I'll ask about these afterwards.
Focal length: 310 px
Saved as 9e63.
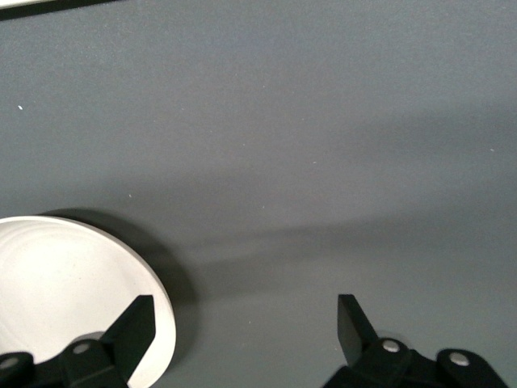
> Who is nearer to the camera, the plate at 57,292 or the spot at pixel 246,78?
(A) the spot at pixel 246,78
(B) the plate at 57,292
(A)
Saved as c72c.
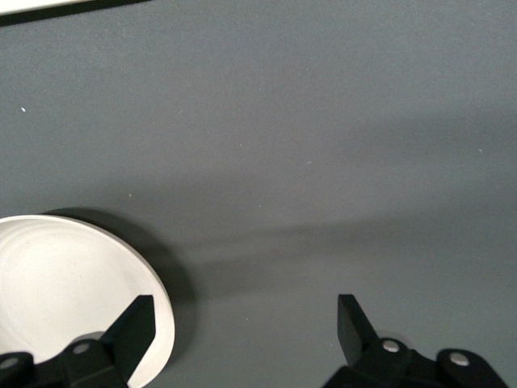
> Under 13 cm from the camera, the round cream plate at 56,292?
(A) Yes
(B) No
(B)
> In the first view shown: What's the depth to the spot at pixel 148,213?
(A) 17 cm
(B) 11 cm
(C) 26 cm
(C)
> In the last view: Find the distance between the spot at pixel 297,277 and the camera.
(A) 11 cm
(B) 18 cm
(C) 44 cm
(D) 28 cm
(D)
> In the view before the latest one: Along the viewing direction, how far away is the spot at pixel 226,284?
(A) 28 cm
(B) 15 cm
(A)
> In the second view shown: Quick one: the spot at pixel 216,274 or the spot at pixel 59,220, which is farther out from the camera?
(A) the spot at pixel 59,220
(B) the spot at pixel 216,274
(B)
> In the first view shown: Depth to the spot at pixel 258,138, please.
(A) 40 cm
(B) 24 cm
(B)
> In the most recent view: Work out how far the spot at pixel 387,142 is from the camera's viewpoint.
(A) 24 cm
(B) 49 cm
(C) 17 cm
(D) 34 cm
(A)
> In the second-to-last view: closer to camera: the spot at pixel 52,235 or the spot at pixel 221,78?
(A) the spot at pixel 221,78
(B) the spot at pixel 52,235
(A)
